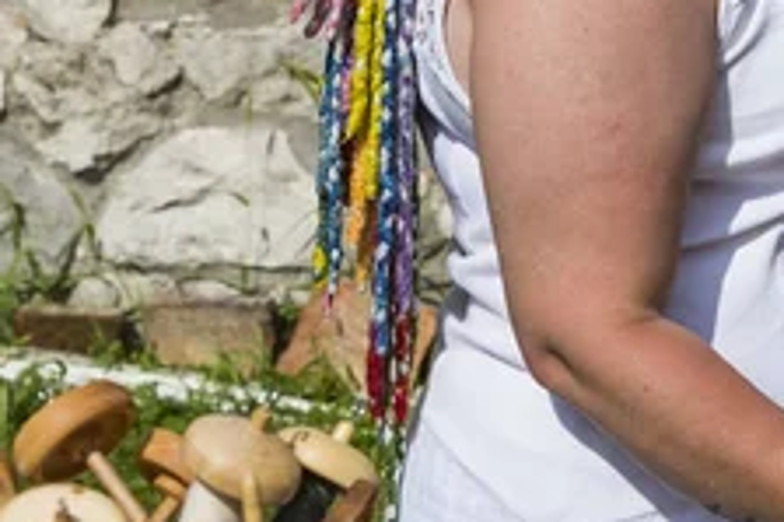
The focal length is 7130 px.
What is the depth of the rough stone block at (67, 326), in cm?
740.5
